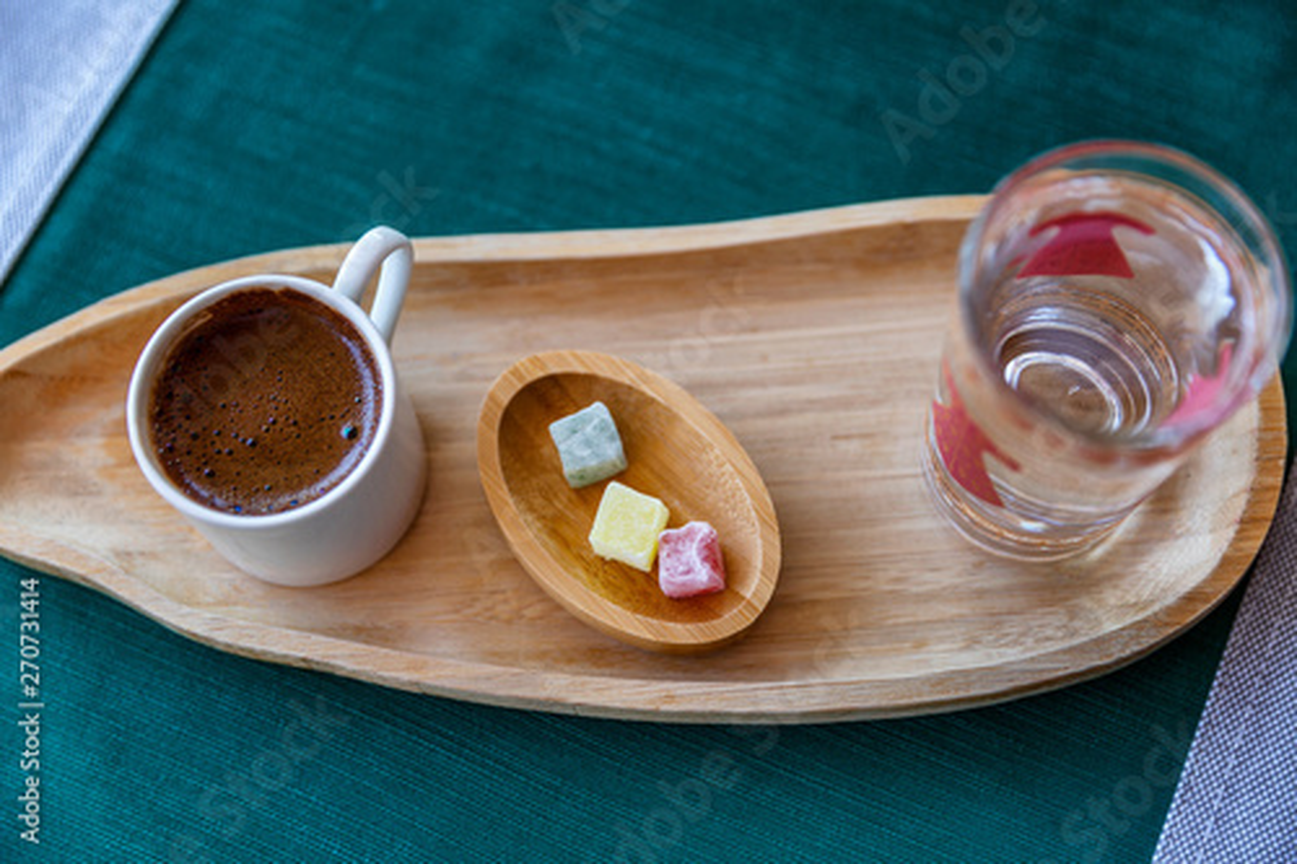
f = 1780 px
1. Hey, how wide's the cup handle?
Approximately 17 millimeters.
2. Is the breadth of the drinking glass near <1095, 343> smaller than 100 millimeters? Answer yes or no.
Yes.
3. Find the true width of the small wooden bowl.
Just about 59 millimeters.
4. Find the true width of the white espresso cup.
Roughly 70 millimeters.
